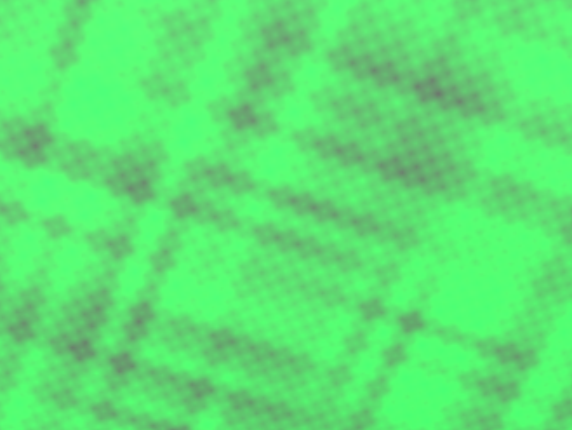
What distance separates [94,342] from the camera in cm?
16.4

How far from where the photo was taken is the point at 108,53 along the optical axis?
5.73 inches

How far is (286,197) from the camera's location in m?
0.154

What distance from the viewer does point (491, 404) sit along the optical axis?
0.168 meters
